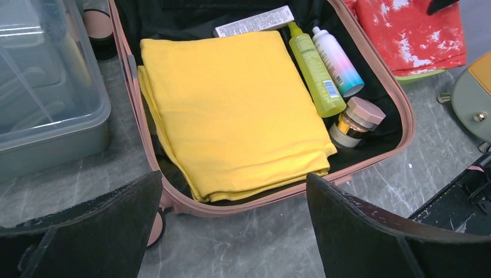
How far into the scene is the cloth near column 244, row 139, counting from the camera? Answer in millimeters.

About 365 millimetres.

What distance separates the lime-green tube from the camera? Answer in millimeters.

About 420 millimetres.

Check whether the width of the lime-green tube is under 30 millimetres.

No.

